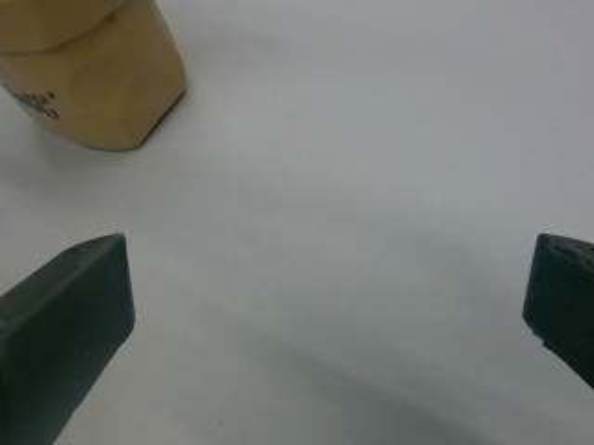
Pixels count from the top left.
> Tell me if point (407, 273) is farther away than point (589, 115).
No
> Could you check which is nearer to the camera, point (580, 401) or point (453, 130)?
Of point (580, 401) and point (453, 130), the lower depth value goes to point (580, 401).
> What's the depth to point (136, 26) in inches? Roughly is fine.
The estimated depth of point (136, 26) from the camera is 6 inches.
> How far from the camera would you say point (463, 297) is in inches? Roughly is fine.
Point (463, 297) sits 5 inches from the camera.
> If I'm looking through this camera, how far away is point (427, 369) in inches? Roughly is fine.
Looking through the camera, point (427, 369) is about 5 inches away.
